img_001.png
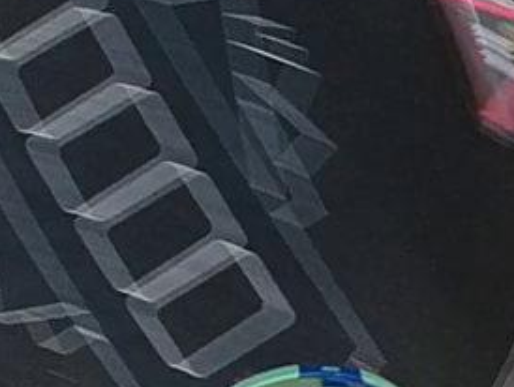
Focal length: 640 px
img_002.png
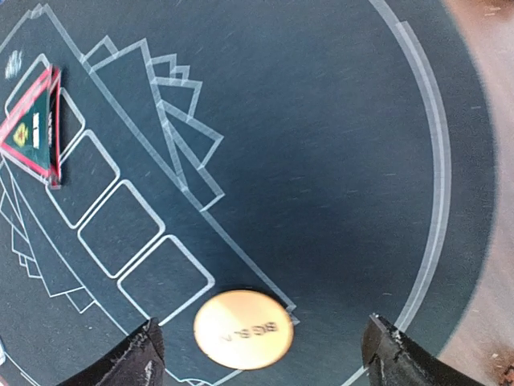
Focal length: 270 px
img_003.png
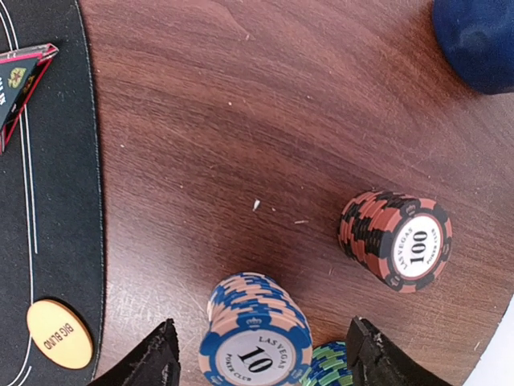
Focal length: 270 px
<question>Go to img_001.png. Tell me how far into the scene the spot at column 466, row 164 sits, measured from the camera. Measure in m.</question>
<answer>0.254</answer>
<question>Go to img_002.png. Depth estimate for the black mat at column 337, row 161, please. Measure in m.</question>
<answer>0.124</answer>
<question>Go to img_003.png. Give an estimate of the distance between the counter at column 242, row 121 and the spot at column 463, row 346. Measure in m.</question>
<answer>0.238</answer>
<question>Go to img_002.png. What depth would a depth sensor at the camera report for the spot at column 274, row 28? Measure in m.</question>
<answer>0.120</answer>
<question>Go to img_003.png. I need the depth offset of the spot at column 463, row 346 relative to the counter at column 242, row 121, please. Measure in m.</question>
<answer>0.030</answer>
